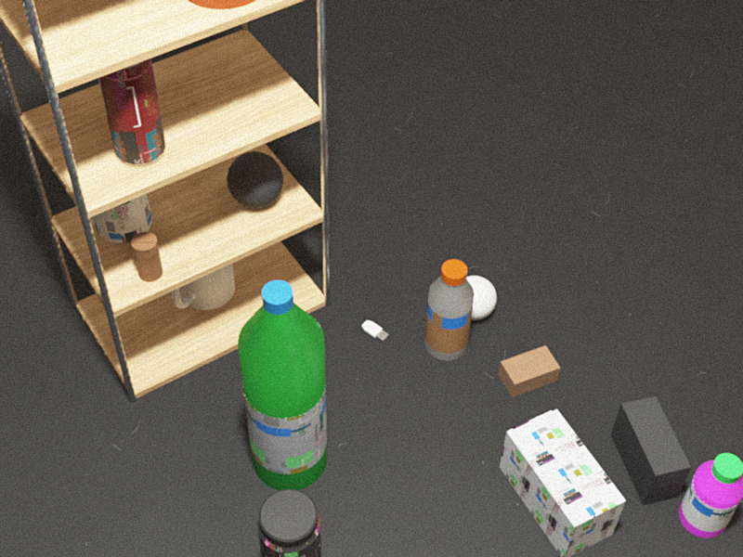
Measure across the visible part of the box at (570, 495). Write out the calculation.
True size ≈ 15.3 cm
Endpoints: (521, 424), (601, 540)
Size in pixels = sqrt((601 - 521)^2 + (540 - 424)^2) = 141 px
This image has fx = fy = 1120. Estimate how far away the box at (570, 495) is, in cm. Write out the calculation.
Depth = focal length * true size / size in pixels = 1120 * 15.3 / 141 = 121.5 cm
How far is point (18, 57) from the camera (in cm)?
177.9
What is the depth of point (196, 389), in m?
1.38
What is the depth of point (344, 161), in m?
1.64
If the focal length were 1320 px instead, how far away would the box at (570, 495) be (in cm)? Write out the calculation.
Depth = focal length * true size / size in pixels = 1320 * 15.3 / 141 = 143.2 cm
